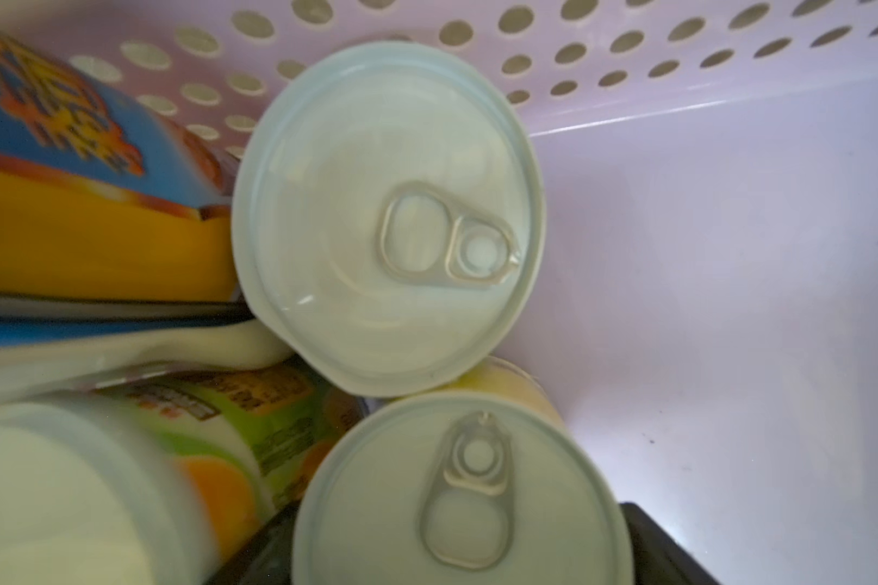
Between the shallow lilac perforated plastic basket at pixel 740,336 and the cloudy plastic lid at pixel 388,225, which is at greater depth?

the shallow lilac perforated plastic basket

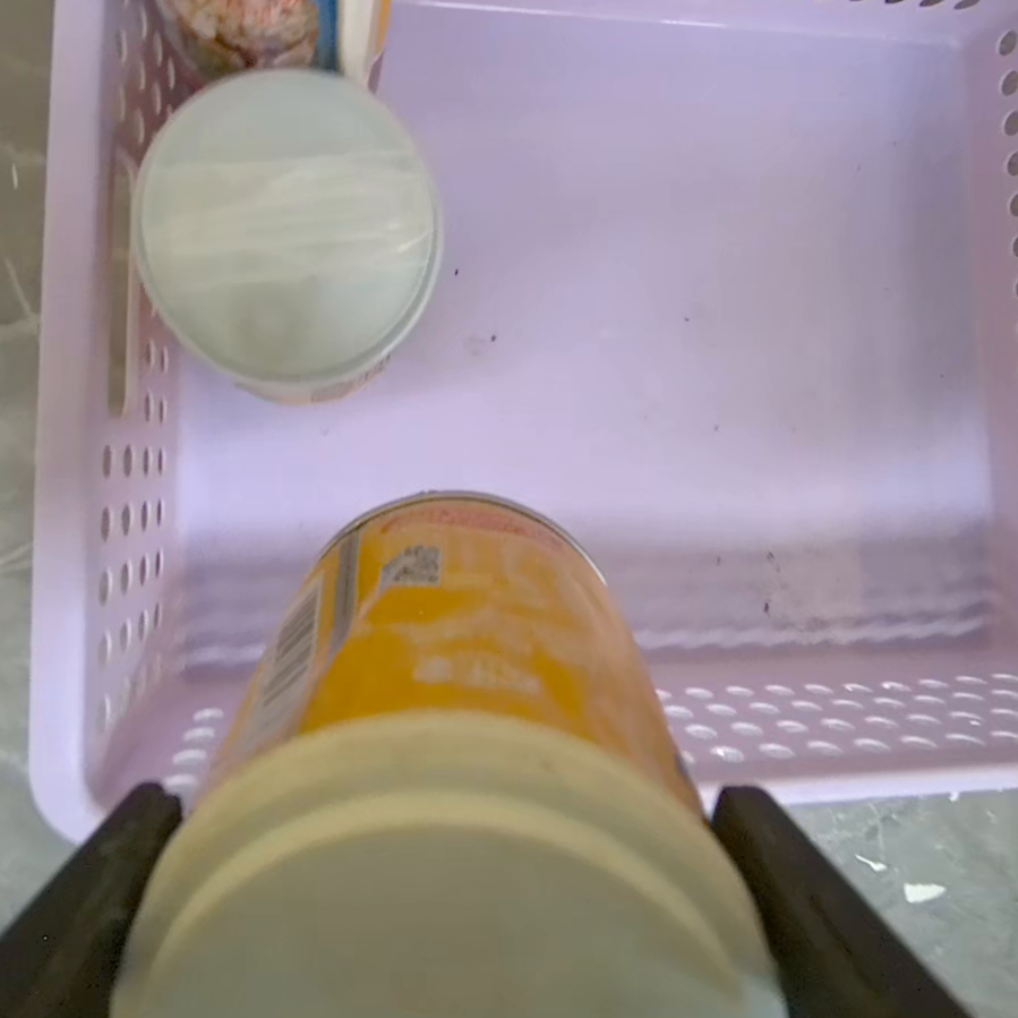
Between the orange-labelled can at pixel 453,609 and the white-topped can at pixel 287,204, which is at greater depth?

the white-topped can

